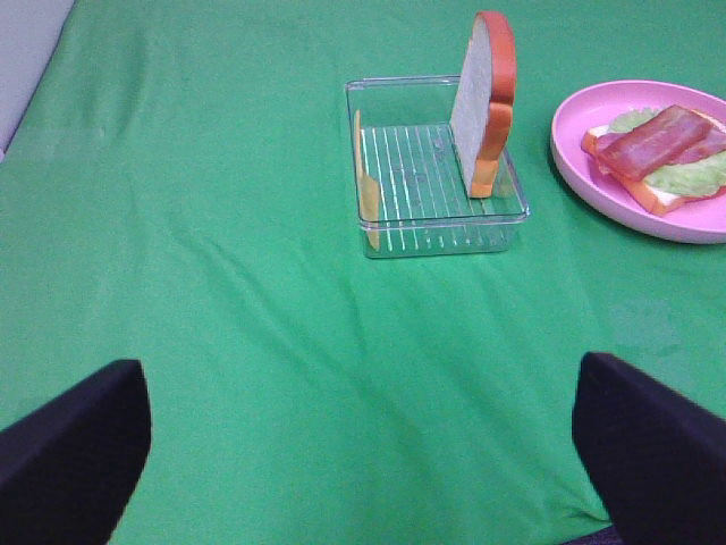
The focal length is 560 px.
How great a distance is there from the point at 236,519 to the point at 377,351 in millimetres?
140

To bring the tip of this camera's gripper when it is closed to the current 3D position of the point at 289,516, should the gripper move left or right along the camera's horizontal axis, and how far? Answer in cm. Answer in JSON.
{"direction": "left", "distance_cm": 4.2}

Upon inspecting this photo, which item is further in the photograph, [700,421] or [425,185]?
[425,185]

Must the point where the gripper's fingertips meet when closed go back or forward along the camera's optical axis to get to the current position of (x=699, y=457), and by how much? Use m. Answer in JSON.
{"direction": "back", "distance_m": 0.039}

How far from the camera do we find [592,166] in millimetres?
529

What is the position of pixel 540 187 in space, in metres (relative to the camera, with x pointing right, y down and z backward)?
(0.166, -0.055, -0.519)

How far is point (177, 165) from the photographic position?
52.9 centimetres

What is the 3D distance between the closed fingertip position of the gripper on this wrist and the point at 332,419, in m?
0.266

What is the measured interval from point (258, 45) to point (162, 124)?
6.61 inches

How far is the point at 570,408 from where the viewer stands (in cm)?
38.1

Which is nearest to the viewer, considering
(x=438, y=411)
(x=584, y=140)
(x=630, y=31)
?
(x=438, y=411)

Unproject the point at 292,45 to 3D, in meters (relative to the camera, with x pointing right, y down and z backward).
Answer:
(-0.081, -0.238, -0.665)

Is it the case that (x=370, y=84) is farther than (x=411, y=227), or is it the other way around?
(x=370, y=84)

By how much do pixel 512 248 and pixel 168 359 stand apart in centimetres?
28.4

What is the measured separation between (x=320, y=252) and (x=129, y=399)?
0.355 m

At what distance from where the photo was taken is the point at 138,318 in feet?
1.381

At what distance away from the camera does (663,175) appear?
487 mm

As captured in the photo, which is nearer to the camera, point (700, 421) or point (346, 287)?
point (700, 421)

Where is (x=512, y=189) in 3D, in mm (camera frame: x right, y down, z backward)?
(125, -48, -462)

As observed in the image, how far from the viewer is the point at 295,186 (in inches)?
20.24

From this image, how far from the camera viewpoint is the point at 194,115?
0.578 metres

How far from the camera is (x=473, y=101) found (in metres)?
0.477

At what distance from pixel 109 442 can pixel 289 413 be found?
0.283m

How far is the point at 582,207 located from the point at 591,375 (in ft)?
1.389

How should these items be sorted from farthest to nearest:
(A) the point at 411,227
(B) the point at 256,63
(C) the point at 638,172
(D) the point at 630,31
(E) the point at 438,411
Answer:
(D) the point at 630,31
(B) the point at 256,63
(C) the point at 638,172
(A) the point at 411,227
(E) the point at 438,411

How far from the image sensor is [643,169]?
1.586 feet

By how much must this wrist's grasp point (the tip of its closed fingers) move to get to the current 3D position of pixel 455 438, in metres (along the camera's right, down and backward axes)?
(0.062, 0.093, -0.245)
